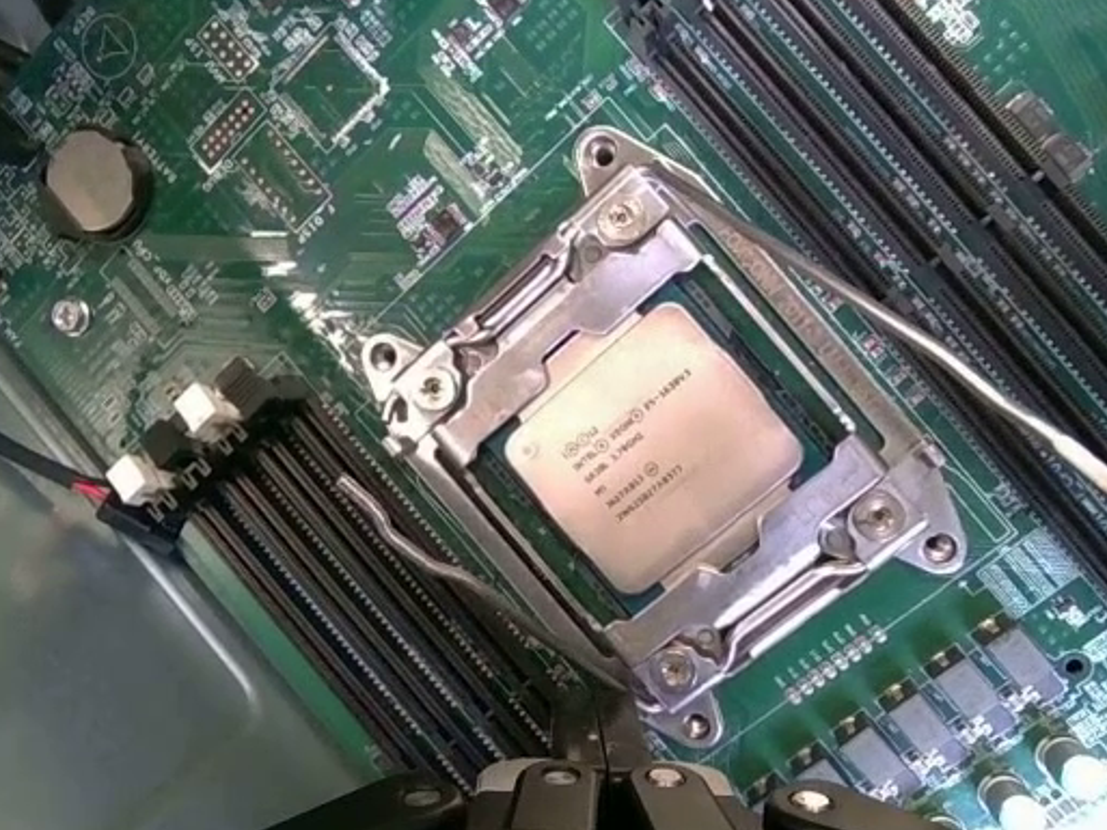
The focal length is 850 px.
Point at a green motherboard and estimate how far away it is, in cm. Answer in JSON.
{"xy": [380, 132], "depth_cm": 16.2}
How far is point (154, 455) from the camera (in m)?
0.159
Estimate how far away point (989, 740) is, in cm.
15.5
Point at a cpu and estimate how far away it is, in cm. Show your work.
Pixel: (672, 447)
Edge pixels: (564, 529), (743, 370)
Apparent size = sqrt((743 - 564)^2 + (529 - 370)^2) = 239 px
True size: about 4.3 cm
Depth = focal length * true size / apparent size = 850 * 4.3 / 239 = 15.3 cm
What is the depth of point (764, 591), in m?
0.152
